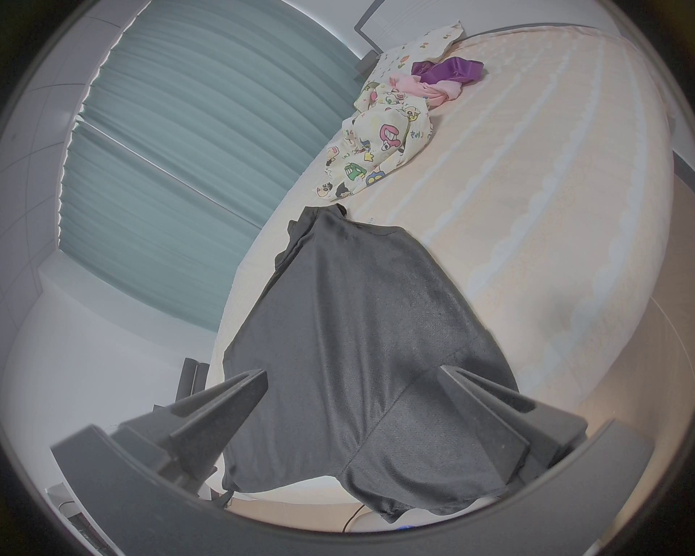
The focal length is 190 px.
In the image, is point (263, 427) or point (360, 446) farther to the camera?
point (263, 427)

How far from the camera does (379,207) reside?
277mm

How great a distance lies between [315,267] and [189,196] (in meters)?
1.752

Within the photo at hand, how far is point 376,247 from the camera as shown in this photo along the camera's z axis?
227mm

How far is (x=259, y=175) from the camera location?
1.353 metres

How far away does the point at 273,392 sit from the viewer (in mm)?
249

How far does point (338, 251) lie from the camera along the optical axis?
291 millimetres

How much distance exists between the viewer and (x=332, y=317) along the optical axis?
0.748 feet

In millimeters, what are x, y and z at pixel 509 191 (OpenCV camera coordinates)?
(152, -81, 132)

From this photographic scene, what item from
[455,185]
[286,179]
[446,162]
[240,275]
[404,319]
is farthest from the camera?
[286,179]

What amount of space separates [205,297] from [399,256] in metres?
2.407

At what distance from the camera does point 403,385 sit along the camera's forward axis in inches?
5.16

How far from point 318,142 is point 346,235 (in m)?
1.497

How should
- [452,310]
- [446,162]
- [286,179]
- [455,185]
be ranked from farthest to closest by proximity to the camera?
1. [286,179]
2. [446,162]
3. [455,185]
4. [452,310]

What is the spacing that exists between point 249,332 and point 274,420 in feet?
0.926

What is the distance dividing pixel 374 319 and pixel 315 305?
0.115 metres

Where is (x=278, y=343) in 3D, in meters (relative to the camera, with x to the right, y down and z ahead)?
(-0.121, 0.115, 0.309)

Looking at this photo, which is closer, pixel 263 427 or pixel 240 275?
pixel 263 427

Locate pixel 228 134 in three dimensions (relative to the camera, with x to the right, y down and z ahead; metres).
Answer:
(-0.926, -1.114, 1.082)

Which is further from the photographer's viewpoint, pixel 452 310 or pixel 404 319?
pixel 404 319

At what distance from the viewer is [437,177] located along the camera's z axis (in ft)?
0.694

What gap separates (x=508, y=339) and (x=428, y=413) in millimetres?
75

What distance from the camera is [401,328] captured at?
155 millimetres
